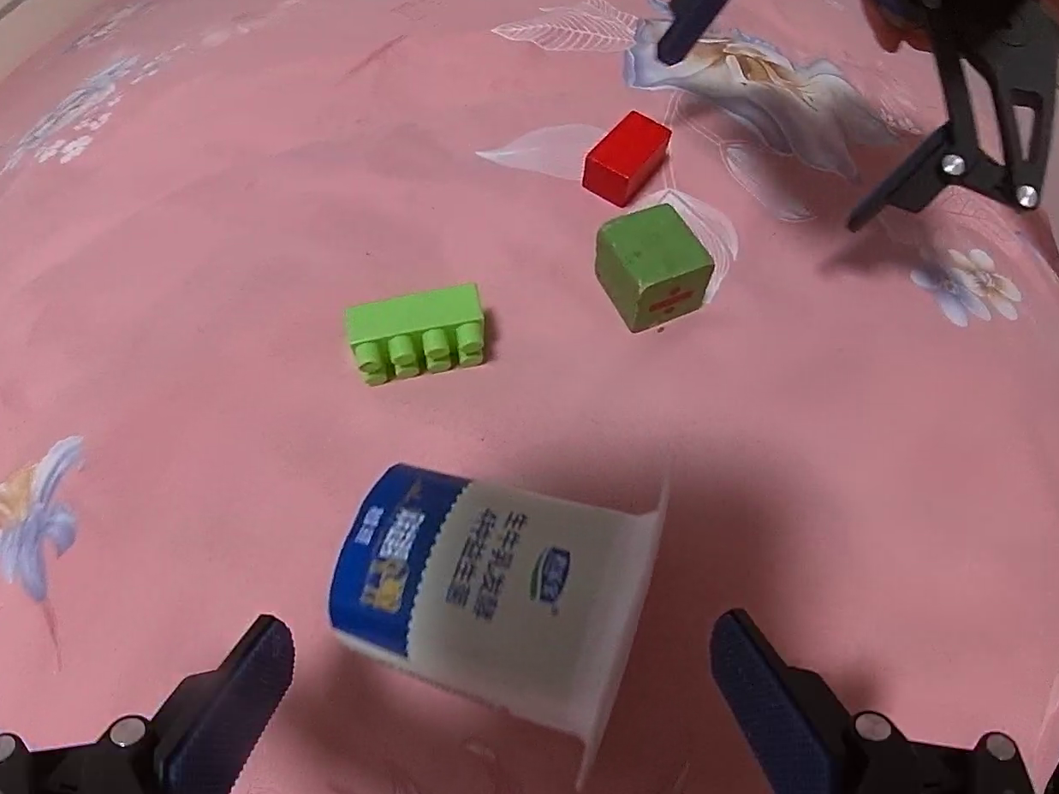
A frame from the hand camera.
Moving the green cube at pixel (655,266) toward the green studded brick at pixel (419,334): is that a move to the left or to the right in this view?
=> Left
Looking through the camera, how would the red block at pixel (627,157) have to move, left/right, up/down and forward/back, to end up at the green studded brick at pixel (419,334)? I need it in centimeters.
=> Left 7.4 centimetres, then down 8.2 centimetres, then back 1.8 centimetres
